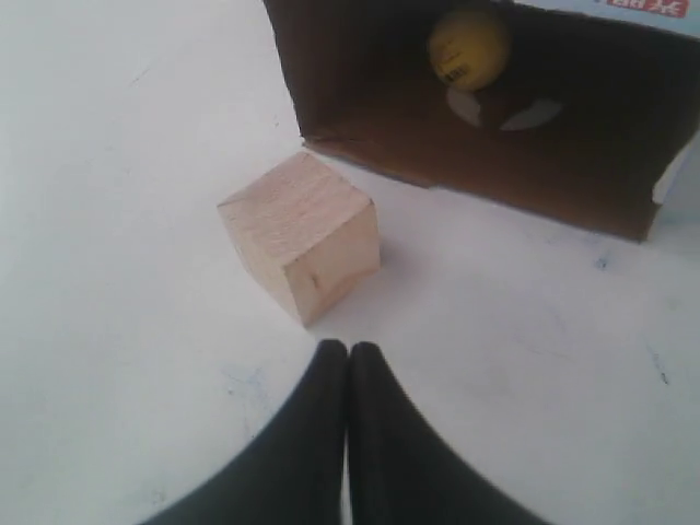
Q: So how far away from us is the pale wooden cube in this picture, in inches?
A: 10.7 inches
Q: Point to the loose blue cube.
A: The camera can't see the loose blue cube from here.
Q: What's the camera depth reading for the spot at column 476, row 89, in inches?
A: 16.4 inches
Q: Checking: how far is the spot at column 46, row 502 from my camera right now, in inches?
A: 10.5 inches
